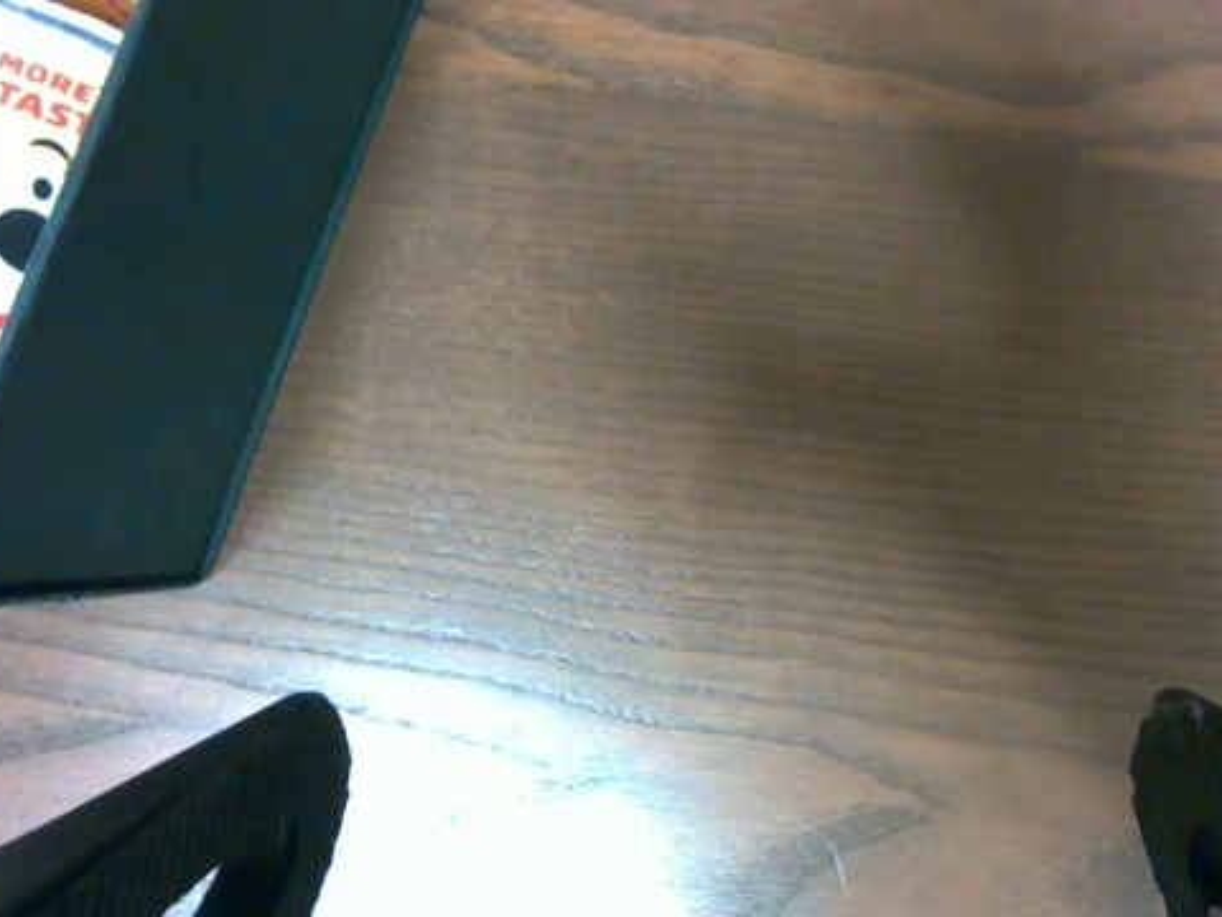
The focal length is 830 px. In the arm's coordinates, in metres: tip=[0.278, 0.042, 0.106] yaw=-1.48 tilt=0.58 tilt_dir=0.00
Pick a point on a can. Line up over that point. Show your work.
Can: pixel (14, 52)
Where the gripper would land: (700, 658)
Error right in the image ≈ -0.127 m
Error up in the image ≈ 0.113 m
Image right, in the arm's axes = (cos(yaw), sin(yaw)) = (cos(-1.48), sin(-1.48)) = (0.091, -0.996)
Image up, in the arm's axes = (-sin(yaw), cos(yaw)) = (0.996, 0.091)
Move = error right × image right + error up × image up = -0.127 × (0.091, -0.996) + 0.113 × (0.996, 0.091) = (0.101, 0.137) m
New position = tip + move = (0.278, 0.042) + (0.101, 0.137) = (0.379, 0.179) m
Length of the move = √(0.101² + 0.137²) = 0.170 m
Already lined up (within 0.02 m)? 0.170 ≥ 0.02, so no
